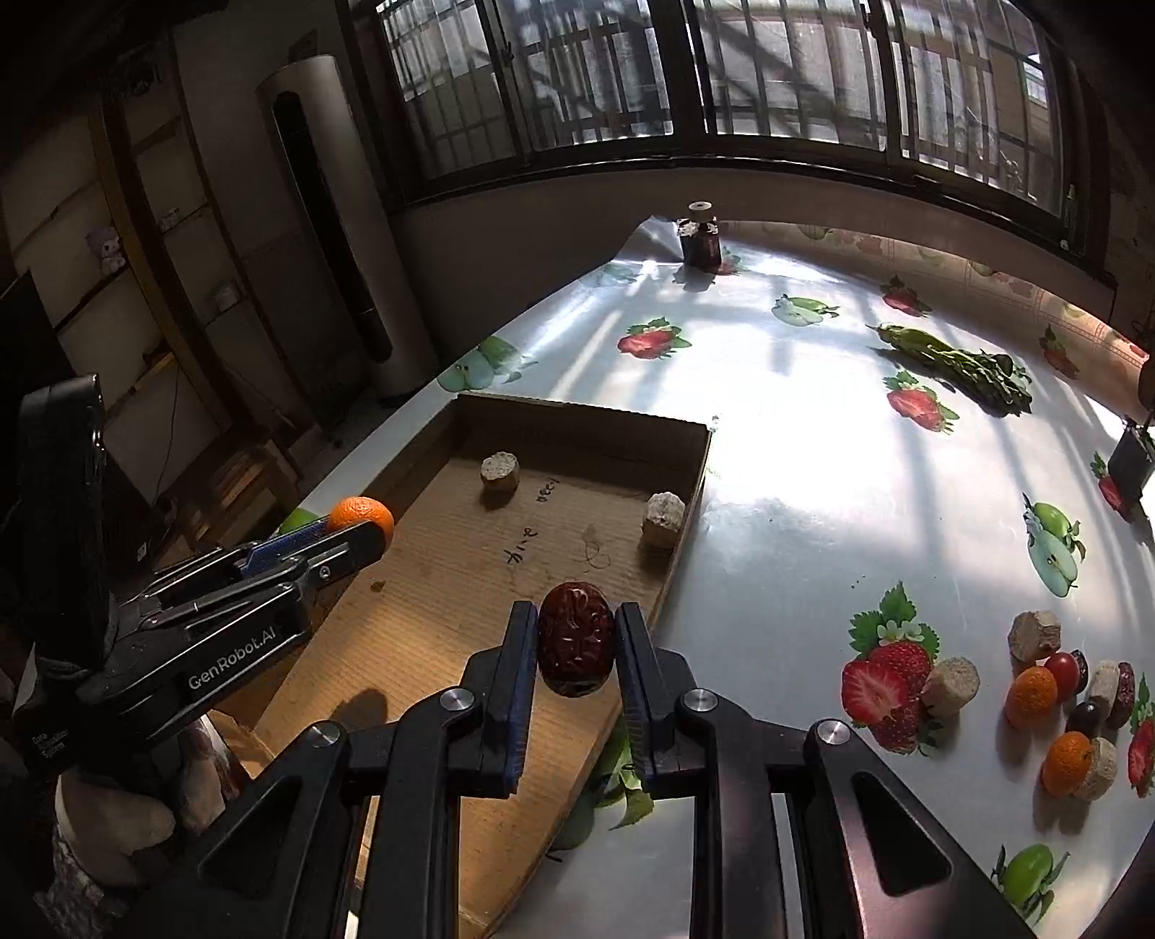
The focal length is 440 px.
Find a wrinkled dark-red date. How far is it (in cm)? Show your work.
Position in the image: (576, 640)
Endpoints: (576, 581), (576, 698)
Span in pixels = 698 - 581 = 117 px
True span ≈ 3.2 cm
Depth = focal length · true span / span in pixels = 440 · 3.2 / 117 = 12.0 cm
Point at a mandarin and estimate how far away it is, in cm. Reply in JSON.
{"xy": [362, 515], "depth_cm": 18.4}
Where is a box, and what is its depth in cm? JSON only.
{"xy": [448, 578], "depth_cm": 25.9}
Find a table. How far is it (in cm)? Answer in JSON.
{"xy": [795, 448], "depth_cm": 28.3}
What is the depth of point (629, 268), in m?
0.564
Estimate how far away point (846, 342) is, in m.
0.366
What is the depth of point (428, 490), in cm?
32.3
